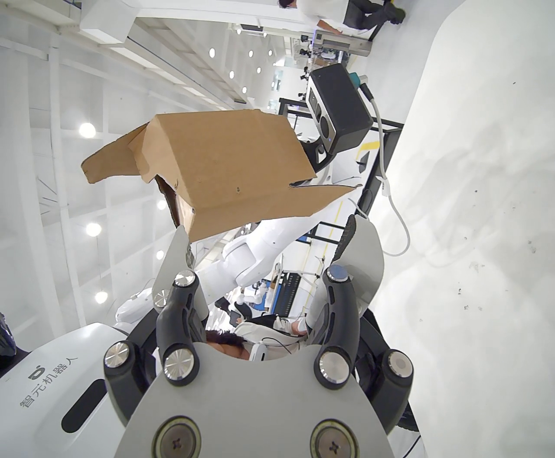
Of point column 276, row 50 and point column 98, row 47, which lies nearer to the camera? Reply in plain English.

The nearer to the camera, of point column 276, row 50 and point column 98, row 47, is point column 98, row 47.

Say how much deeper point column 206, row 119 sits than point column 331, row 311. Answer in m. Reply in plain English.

The additional distance from the camera to point column 206, row 119, beyond point column 331, row 311, is 0.086m.

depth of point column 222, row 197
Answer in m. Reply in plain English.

In this image, the depth of point column 222, row 197 is roughly 0.144m.

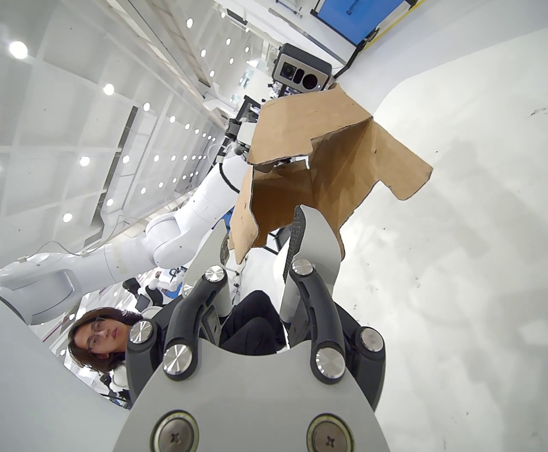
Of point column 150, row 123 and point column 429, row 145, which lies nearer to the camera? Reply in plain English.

The nearer to the camera, of point column 150, row 123 and point column 429, row 145, is point column 429, row 145.

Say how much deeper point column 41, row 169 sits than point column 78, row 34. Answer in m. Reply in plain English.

The additional distance from the camera to point column 41, row 169, beyond point column 78, row 34, is 0.479m.

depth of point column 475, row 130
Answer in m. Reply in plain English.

In this image, the depth of point column 475, row 130 is roughly 0.234m.

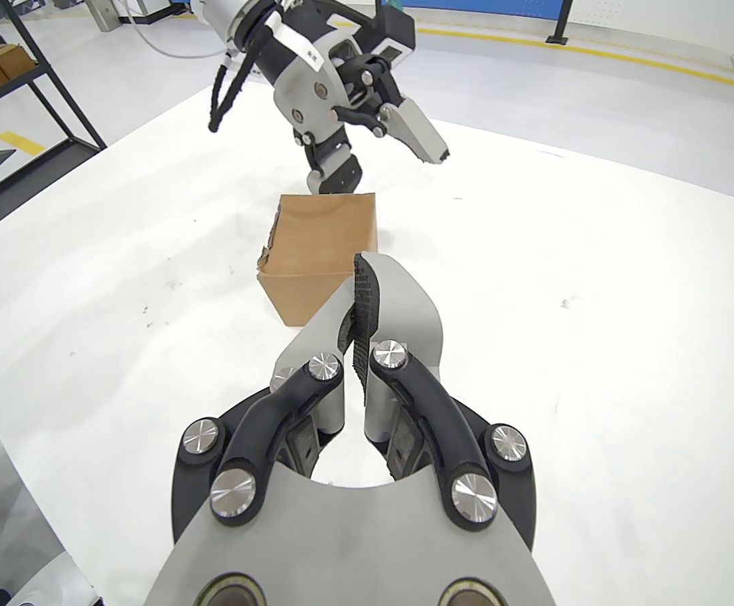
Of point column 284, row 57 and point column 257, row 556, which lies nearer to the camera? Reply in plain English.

The nearer to the camera, of point column 284, row 57 and point column 257, row 556, is point column 257, row 556.

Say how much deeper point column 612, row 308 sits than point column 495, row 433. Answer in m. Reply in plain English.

The additional distance from the camera to point column 612, row 308, beyond point column 495, row 433, is 0.203m.

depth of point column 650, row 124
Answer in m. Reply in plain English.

In this image, the depth of point column 650, row 124 is roughly 1.499m.

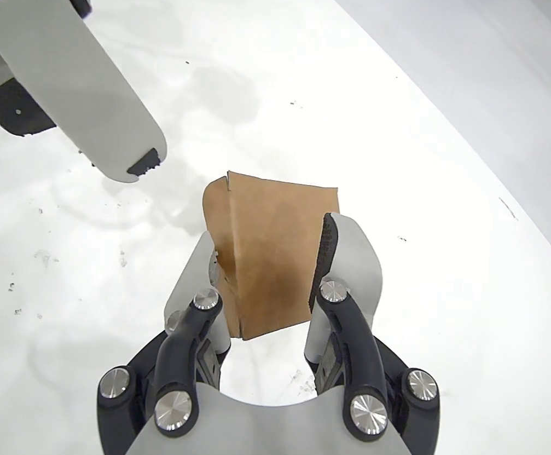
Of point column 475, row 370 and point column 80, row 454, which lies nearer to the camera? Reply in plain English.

The nearer to the camera, of point column 475, row 370 and point column 80, row 454, is point column 80, row 454.

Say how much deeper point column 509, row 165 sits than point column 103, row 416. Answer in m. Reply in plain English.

The additional distance from the camera to point column 509, row 165, beyond point column 103, row 416, is 1.125m.

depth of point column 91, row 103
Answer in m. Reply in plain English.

In this image, the depth of point column 91, row 103 is roughly 0.065m.

